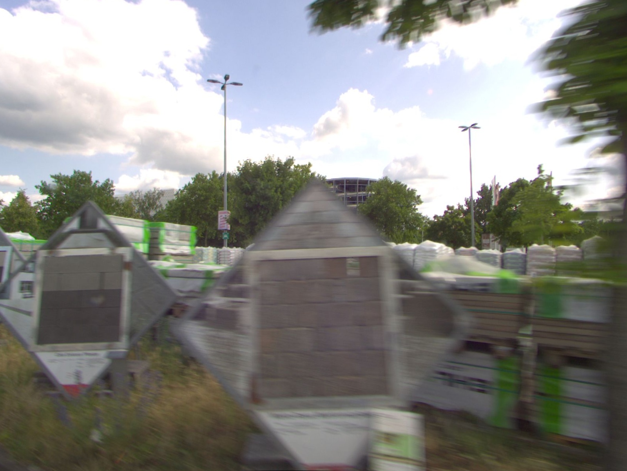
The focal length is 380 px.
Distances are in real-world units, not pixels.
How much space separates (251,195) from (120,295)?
1893 cm

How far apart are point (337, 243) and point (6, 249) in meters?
4.75

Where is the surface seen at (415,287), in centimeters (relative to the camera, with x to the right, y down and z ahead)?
(62, 30, 236)

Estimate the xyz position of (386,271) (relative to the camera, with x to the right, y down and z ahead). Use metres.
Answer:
(0.45, 0.21, 2.37)

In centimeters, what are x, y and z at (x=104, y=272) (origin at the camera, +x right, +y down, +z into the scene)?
(-198, 34, 352)

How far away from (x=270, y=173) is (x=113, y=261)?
1979 centimetres

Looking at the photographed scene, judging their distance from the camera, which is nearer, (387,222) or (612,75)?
(612,75)

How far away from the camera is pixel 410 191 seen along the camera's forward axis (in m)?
63.8

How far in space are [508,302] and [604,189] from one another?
1.57m

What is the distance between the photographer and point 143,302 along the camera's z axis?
3465mm

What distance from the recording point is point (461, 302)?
321 cm

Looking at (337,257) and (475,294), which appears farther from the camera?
(475,294)

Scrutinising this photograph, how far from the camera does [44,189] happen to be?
40282 mm

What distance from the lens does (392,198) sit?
6184 centimetres

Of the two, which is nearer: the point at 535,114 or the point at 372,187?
the point at 535,114

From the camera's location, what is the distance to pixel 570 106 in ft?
5.84

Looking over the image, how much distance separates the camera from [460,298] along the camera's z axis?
127 inches

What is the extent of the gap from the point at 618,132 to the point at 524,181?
116 ft

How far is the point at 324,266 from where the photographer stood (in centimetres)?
241

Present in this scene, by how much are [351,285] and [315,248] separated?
314 millimetres

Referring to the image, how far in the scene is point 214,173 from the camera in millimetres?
51457

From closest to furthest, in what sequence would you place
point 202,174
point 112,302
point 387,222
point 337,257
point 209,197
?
point 337,257
point 112,302
point 209,197
point 202,174
point 387,222

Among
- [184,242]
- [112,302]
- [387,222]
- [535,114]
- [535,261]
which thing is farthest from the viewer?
[387,222]
